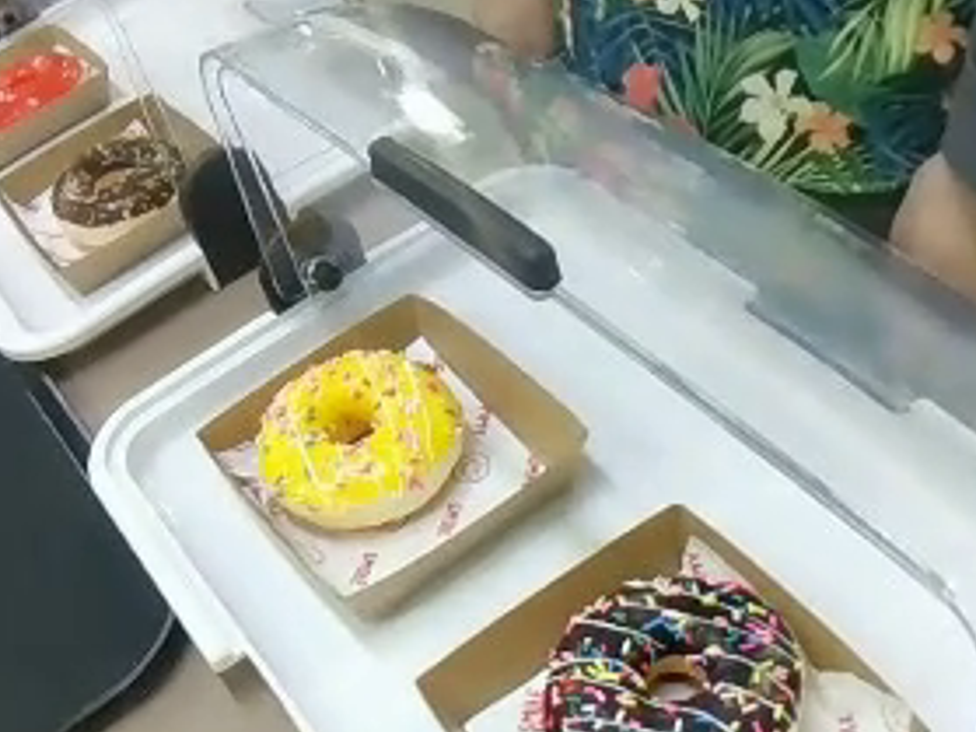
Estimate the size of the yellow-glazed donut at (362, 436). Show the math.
Physical size ≈ 9.2 cm
Edges: (260, 441), (463, 441)
Size in pixels = 463 - 260 = 203 px
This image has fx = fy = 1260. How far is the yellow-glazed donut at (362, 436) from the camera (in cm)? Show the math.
Depth = focal length × physical size / size in pixels = 1260 × 9.2 / 203 = 57.1 cm
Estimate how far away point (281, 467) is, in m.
0.556
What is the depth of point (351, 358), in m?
0.577
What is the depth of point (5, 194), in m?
0.808
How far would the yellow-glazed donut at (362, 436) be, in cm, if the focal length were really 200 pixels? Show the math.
Depth = focal length × physical size / size in pixels = 200 × 9.2 / 203 = 9.1 cm
